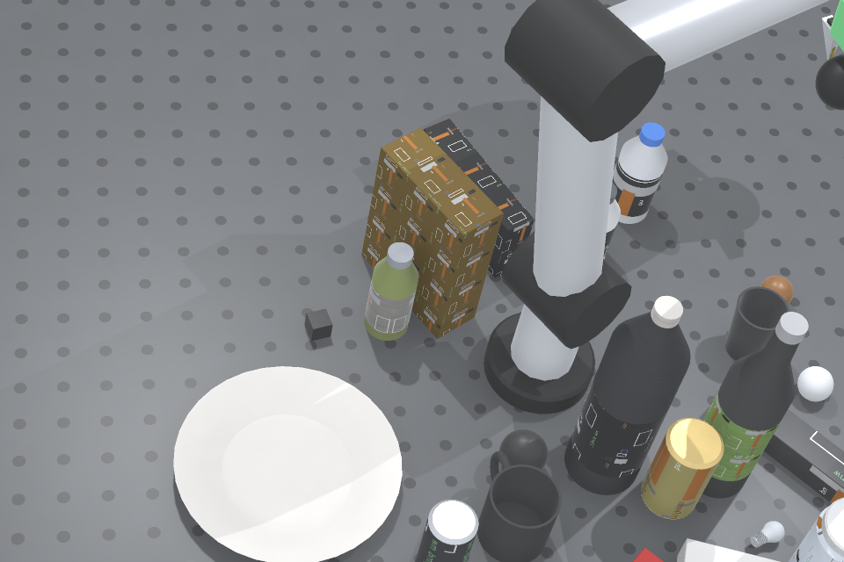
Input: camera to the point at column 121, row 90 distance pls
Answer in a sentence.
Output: In this image, the depth of the point at column 121, row 90 is roughly 7.2 ft.
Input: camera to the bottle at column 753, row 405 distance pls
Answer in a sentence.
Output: The range from the camera to the bottle at column 753, row 405 is 5.9 ft.
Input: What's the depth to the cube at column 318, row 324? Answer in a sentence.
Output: From the lens, the cube at column 318, row 324 is about 6.6 ft away.
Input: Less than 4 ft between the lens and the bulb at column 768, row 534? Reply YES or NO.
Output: NO.
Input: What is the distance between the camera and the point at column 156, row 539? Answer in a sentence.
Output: The distance from the camera to the point at column 156, row 539 comes out to 6.0 ft.
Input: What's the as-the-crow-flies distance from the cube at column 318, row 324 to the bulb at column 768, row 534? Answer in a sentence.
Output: The 3D distance between the cube at column 318, row 324 and the bulb at column 768, row 534 comes to 1.9 ft.
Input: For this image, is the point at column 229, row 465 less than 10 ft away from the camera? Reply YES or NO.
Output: YES.
